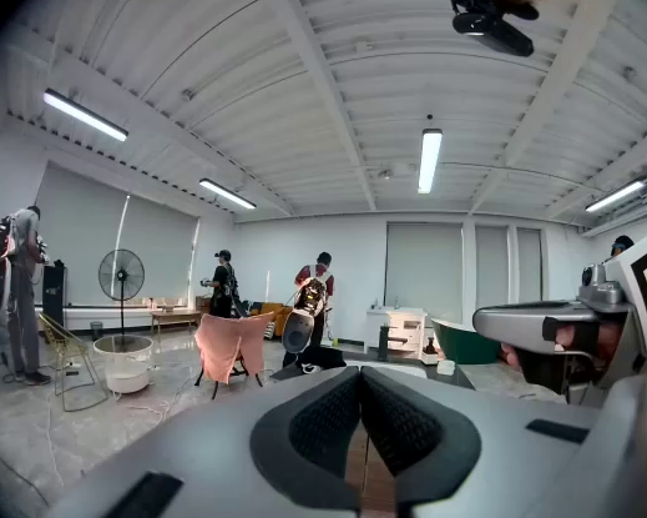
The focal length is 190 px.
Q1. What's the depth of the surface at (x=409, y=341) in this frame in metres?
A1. 2.65

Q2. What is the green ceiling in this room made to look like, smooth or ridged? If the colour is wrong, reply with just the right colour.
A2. White

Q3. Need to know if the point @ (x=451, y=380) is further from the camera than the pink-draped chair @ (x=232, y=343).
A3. No.

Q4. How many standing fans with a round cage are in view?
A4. There is one standing fan.

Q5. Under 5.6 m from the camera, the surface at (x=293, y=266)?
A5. Yes.

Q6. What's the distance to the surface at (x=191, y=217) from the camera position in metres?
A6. 4.18

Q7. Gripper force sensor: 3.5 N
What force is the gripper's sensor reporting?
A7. 3.5 N

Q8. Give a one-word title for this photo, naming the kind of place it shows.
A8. Workshop

